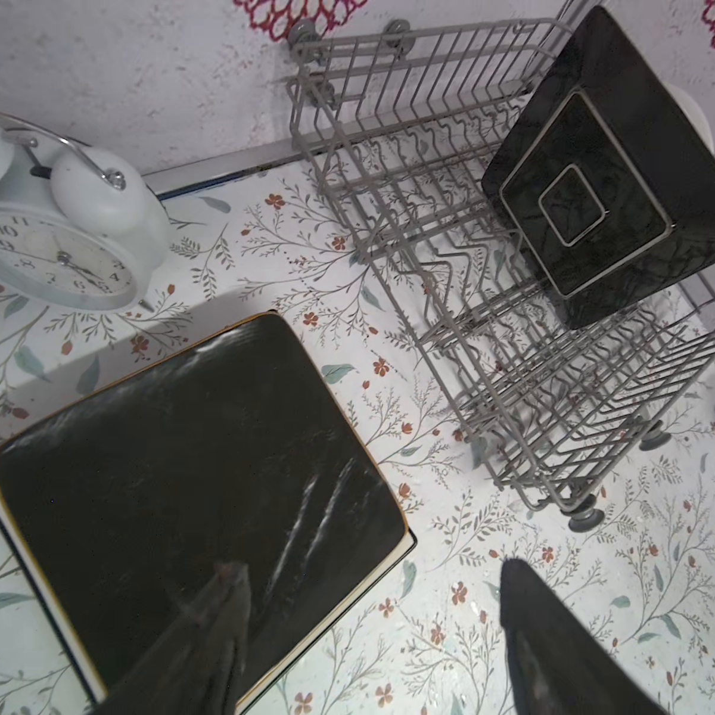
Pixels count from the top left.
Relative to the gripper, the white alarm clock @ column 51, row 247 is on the left.
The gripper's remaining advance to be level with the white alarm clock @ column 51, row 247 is 20.8 cm.
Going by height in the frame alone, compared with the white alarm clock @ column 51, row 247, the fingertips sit lower.
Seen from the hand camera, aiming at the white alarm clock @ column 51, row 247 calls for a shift up.
